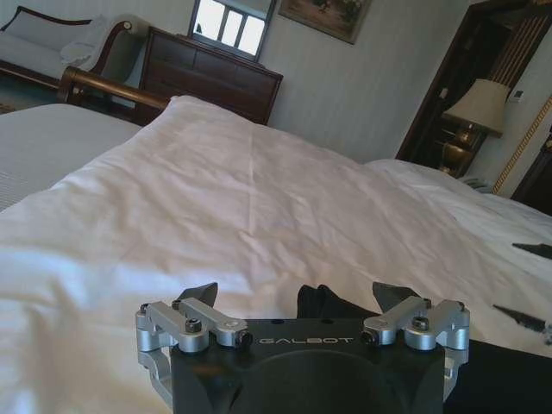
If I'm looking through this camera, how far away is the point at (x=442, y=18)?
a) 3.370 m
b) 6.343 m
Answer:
a
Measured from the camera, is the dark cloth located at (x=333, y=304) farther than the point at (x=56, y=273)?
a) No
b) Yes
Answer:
b
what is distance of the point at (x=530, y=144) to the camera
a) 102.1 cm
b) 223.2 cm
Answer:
b
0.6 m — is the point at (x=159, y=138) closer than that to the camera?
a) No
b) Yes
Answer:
a
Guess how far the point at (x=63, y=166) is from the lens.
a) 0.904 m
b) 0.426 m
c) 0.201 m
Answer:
a
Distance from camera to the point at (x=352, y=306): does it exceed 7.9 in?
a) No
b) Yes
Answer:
b
